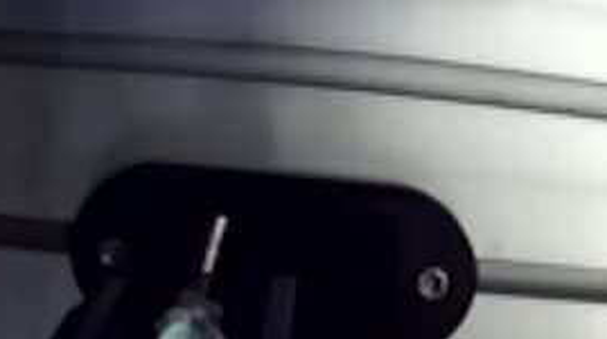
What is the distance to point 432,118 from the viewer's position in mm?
218

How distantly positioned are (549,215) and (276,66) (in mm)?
81

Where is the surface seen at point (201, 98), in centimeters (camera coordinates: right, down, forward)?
(-2.6, -1.8, 21.9)

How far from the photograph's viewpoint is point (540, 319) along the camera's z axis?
0.23 meters

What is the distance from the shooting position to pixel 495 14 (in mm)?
213

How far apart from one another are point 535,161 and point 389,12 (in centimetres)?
5.4

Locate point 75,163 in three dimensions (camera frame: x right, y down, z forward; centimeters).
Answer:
(-6.0, -0.2, 22.3)

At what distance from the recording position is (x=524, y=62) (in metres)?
0.21

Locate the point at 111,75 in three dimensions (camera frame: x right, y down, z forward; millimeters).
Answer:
(-49, -24, 219)

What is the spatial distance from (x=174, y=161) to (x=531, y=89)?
9.5 centimetres

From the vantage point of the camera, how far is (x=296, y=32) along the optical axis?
21.5cm

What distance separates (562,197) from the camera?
0.722ft

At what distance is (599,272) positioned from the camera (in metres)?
0.23

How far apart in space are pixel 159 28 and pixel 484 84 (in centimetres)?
8.5

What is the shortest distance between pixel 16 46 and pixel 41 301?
7.0cm

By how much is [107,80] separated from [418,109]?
8.0 centimetres

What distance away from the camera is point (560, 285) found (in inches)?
9.08

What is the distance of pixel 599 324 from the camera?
0.741 feet
